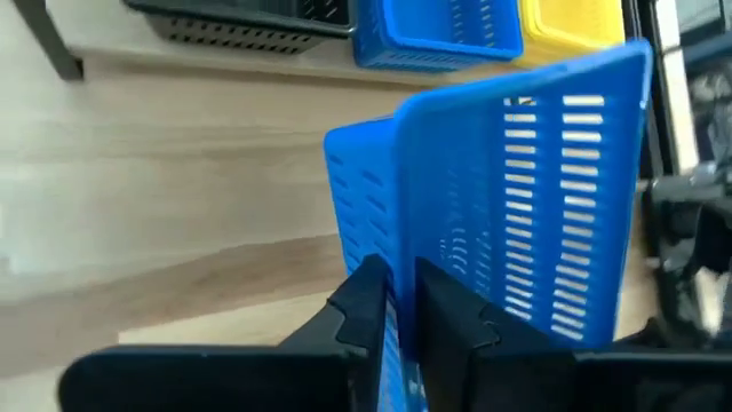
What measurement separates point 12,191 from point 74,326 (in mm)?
86

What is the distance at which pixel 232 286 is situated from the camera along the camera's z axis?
26.4 centimetres

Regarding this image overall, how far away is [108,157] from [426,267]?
0.768 ft

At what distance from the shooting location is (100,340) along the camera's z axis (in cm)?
22.5

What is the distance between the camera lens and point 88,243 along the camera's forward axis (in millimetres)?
226

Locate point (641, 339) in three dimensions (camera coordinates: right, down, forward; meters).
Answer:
(0.373, 0.177, 0.501)

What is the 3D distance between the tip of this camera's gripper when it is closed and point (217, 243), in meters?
0.192

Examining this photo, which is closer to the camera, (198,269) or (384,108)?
(198,269)

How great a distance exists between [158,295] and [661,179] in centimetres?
62.9

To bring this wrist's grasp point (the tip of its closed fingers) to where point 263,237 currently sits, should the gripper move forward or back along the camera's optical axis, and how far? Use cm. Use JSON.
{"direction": "forward", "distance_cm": 16.8}

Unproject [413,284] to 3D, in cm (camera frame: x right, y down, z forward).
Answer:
(1.1, 1.8, 9.0)

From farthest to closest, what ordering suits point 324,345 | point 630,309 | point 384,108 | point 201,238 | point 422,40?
point 630,309
point 384,108
point 201,238
point 422,40
point 324,345

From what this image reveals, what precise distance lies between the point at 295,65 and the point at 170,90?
8.9cm

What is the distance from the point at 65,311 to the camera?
0.218 m

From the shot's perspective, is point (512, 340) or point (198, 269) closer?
point (512, 340)

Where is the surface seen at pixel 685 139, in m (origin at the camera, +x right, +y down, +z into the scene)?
(0.508, -0.114, 0.587)

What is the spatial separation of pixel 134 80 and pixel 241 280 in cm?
15.4

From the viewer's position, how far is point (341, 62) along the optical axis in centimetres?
26.8

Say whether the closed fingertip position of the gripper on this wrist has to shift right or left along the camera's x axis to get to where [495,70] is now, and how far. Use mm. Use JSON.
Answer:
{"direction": "right", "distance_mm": 107}

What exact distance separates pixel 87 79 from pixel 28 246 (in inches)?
4.24

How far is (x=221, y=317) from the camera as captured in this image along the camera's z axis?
0.849ft

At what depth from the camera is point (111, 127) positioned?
0.237 metres

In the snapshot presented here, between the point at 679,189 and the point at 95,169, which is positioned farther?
the point at 679,189

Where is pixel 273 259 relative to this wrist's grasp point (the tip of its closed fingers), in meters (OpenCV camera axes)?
(-0.082, 0.018, 0.170)

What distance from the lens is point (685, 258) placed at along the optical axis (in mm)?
502

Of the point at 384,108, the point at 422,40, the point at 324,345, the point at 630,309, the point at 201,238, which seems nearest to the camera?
the point at 324,345

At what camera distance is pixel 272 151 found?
285 mm
